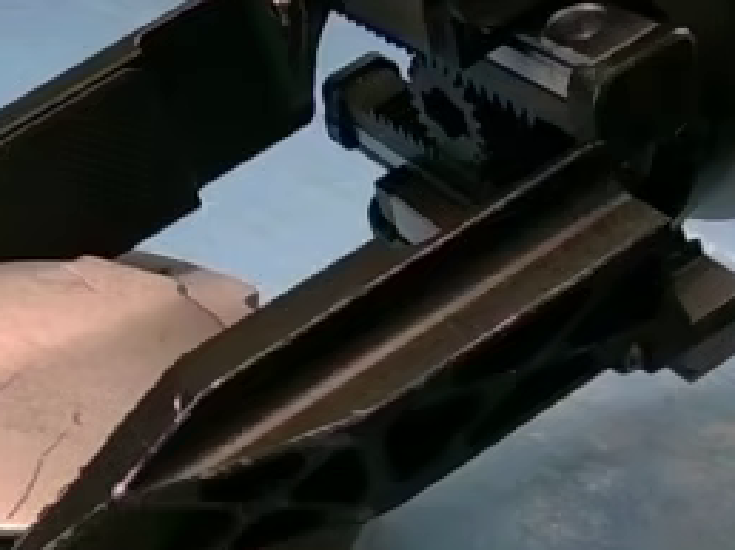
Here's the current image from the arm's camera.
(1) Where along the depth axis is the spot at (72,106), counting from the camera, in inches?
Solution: 6.0 in
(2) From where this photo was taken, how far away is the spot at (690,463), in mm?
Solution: 214 mm
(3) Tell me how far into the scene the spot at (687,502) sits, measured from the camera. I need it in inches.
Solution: 8.0 in
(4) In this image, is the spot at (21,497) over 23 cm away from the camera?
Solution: no
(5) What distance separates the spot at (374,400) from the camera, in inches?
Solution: 4.2 in
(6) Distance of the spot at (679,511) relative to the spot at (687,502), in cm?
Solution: 0.4 cm
